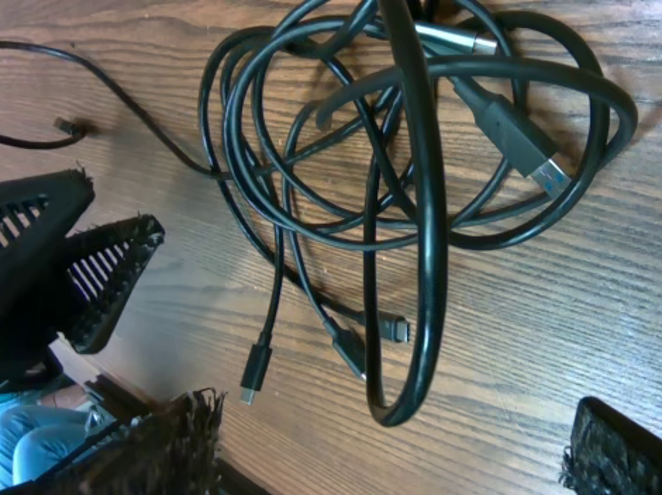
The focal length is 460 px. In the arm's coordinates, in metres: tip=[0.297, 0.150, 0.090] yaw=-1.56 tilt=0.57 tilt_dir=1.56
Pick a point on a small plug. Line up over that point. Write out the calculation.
Small plug: pixel (259, 352)
Where the gripper would land: (546, 254)
Error right in the picture ~ -0.157 m
Error up in the picture ~ -0.099 m
Picture right, in the arm's axes = (cos(yaw), sin(yaw)) = (cos(-1.56), sin(-1.56)) = (0.011, -1.000)
Picture up, in the arm's axes = (-sin(yaw), cos(yaw)) = (1.000, 0.011)
Move = error right * picture right + error up * picture up = -0.157 * (0.011, -1.000) + (-0.099) * (1.000, 0.011) = (-0.101, 0.156) m
New position = tip + move = (0.297, 0.150) + (-0.101, 0.156) = (0.196, 0.306) m
Length of the move = sqrt((-0.101)**2 + 0.156**2) = 0.186 m
Lined up already (within 0.02 m)? 0.186 >= 0.02, so no
